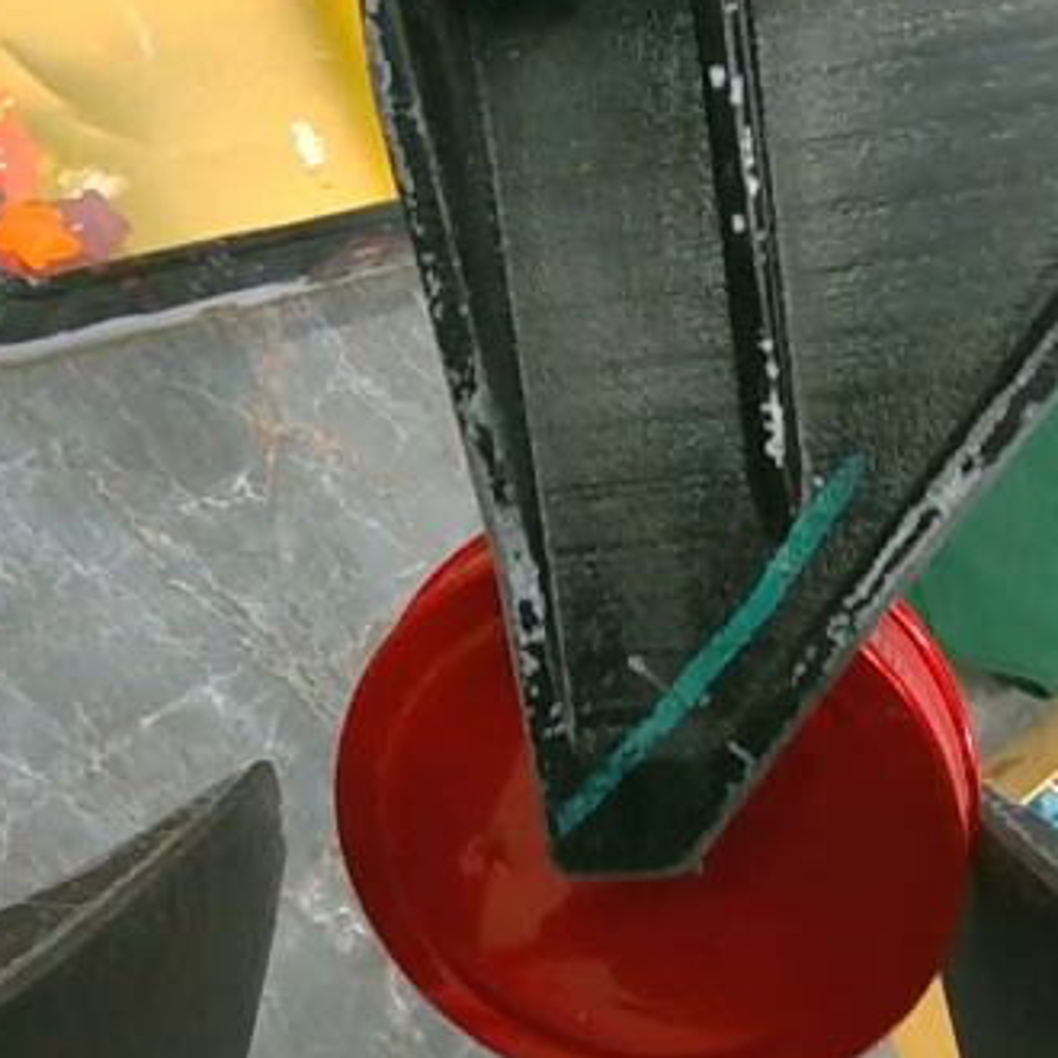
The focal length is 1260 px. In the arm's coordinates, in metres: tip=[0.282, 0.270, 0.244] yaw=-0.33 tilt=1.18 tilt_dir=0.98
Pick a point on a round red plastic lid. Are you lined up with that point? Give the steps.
Round red plastic lid: pixel (726, 985)
Spot straight below the gripper: (600, 803)
Offset right in the picture ~ -0.002 m
Offset up in the picture ~ -0.021 m
Picture right, in the arm's axes = (cos(yaw), sin(yaw)) = (cos(-0.33), sin(-0.33)) = (0.946, -0.324)
Picture up, in the arm's axes = (-sin(yaw), cos(yaw)) = (0.324, 0.946)
Move = offset right * picture right + offset up * picture up = -0.002 * (0.946, -0.324) + (-0.021) * (0.324, 0.946) = (-0.009, -0.019) m
New position = tip + move = (0.282, 0.270) + (-0.009, -0.019) = (0.273, 0.251) m
Length of the move = sqrt((-0.009)**2 + (-0.019)**2) = 0.021 m
Lined up (within 0.02 m)? 0.021 >= 0.02, so no
